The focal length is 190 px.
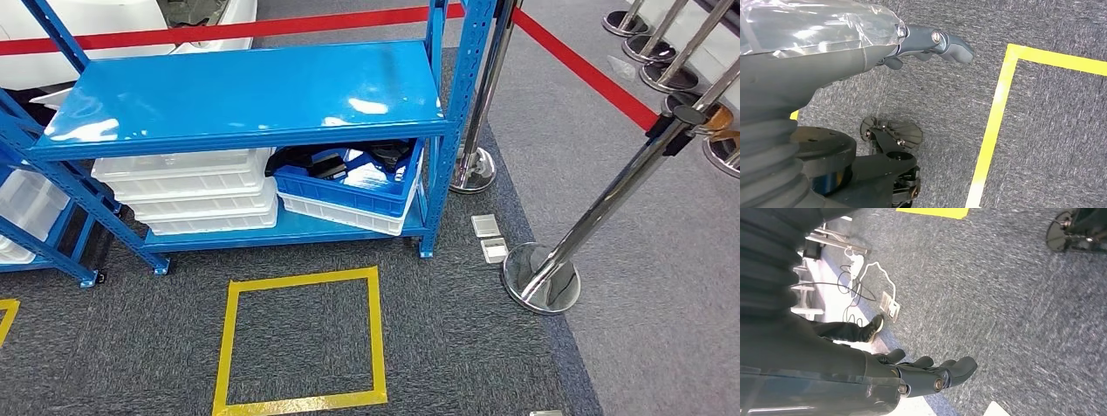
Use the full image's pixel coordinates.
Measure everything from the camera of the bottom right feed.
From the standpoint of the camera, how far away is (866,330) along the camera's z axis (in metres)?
1.45

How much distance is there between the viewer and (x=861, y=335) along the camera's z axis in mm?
1465

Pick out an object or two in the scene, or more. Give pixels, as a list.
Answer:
- cable [867, 268]

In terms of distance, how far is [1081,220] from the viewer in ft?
1.21
